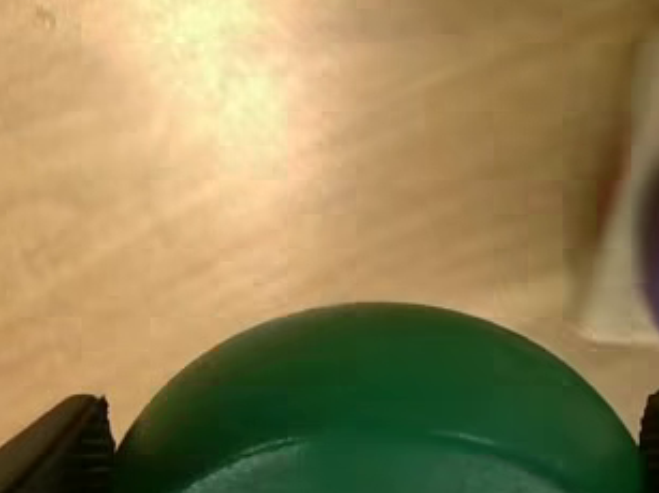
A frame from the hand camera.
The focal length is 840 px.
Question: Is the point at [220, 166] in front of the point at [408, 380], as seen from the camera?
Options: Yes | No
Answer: No

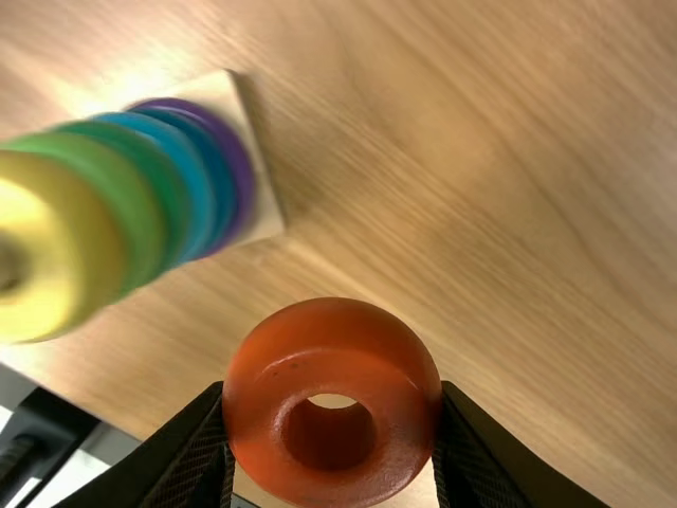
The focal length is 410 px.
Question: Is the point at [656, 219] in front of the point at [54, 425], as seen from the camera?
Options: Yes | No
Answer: Yes

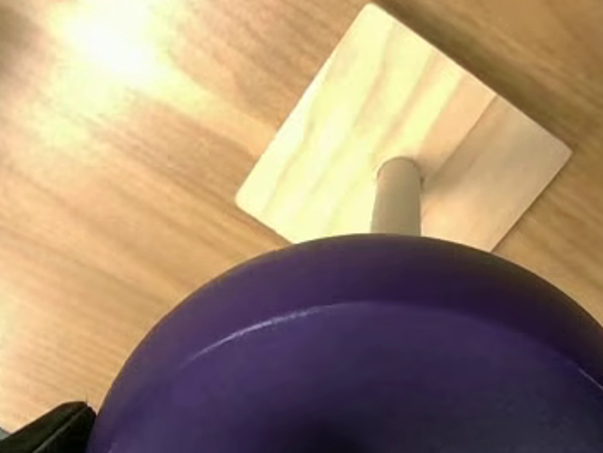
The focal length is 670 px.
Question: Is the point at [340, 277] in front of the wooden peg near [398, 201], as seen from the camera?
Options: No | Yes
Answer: Yes

